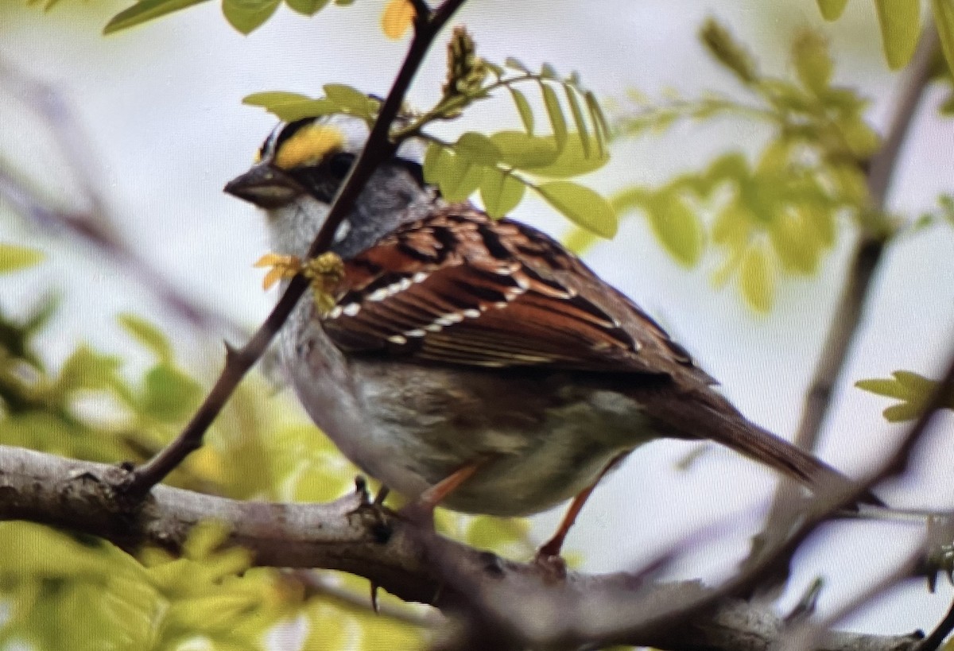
Out of the spot at pixel <704, 402> and the spot at pixel <895, 479>, closest to the camera is the spot at pixel <895, 479>.
The sparrow sits eighteen inches from the camera.
The spot at pixel <582, 316> and the spot at pixel <704, 402> are two inches apart.
The camera is separated from the spot at pixel <601, 405> by seventeen inches.
